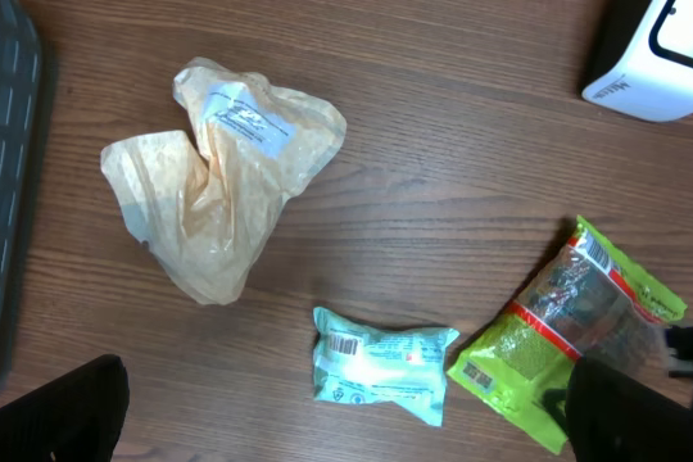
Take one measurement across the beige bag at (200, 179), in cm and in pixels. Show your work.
True span: about 15.9 cm
Edges: (152, 251), (267, 81)
Apparent span = sqrt((267 - 152)^2 + (251 - 81)^2) = 205 px
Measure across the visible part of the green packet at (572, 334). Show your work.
True span: about 18.0 cm
Edges: (504, 414), (635, 263)
Apparent span = sqrt((635 - 504)^2 + (414 - 263)^2) = 200 px
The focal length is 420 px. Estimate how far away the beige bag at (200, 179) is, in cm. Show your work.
Distance from the camera = focal length * true span / apparent span = 420 * 15.9 / 205 = 32.6 cm
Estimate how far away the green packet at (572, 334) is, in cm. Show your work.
Distance from the camera = focal length * true span / apparent span = 420 * 18.0 / 200 = 37.8 cm
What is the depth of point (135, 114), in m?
0.356
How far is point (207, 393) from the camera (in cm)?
37.6
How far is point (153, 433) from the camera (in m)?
0.376
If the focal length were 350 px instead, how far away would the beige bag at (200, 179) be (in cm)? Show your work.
Distance from the camera = focal length * true span / apparent span = 350 * 15.9 / 205 = 27.1 cm
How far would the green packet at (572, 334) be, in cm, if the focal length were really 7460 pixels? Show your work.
Distance from the camera = focal length * true span / apparent span = 7460 * 18.0 / 200 = 671.4 cm
